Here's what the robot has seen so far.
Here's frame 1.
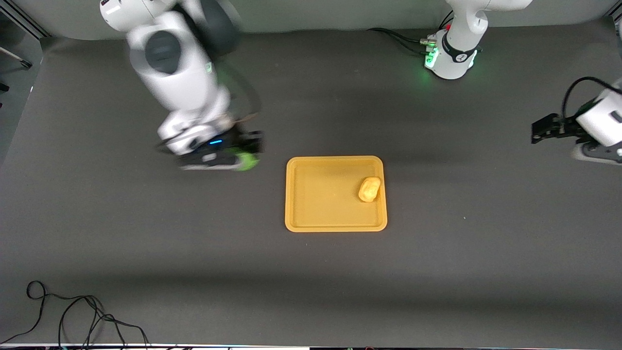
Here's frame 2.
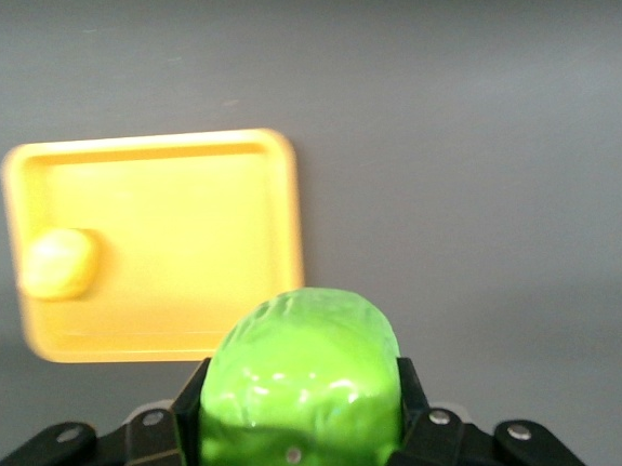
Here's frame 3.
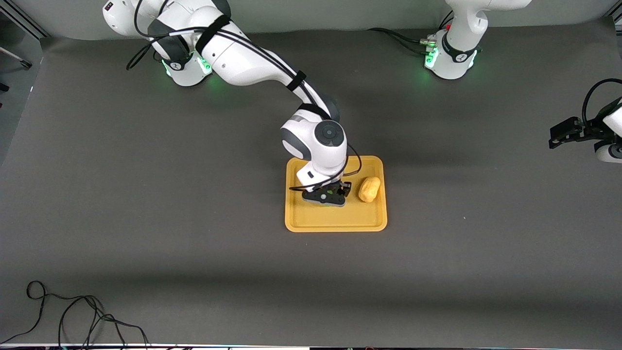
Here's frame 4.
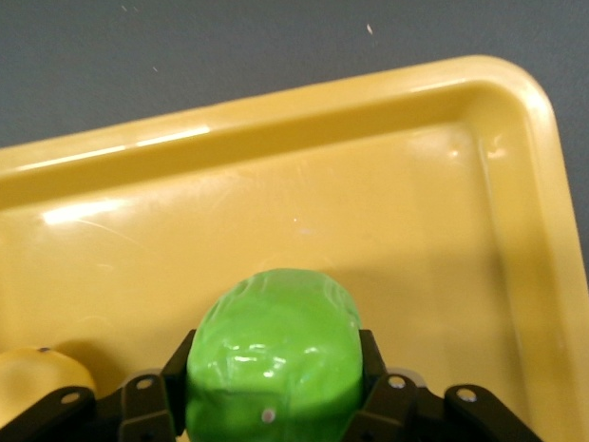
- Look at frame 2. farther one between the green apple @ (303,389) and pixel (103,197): pixel (103,197)
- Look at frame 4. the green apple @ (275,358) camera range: 114 mm
